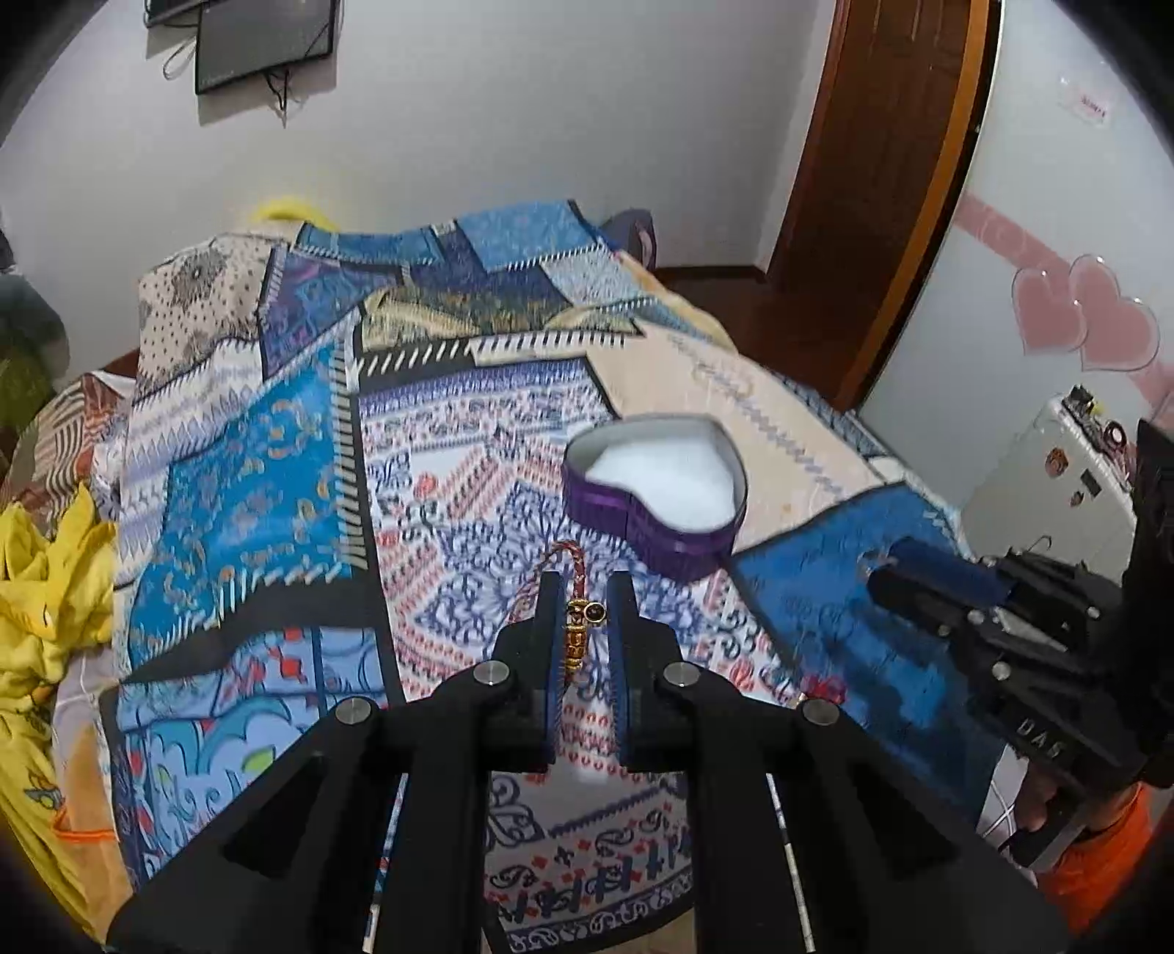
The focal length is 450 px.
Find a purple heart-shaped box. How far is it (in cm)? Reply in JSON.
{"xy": [679, 555], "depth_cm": 20.5}
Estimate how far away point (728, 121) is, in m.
1.335
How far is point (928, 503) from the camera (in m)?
0.278
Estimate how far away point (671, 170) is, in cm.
143.3
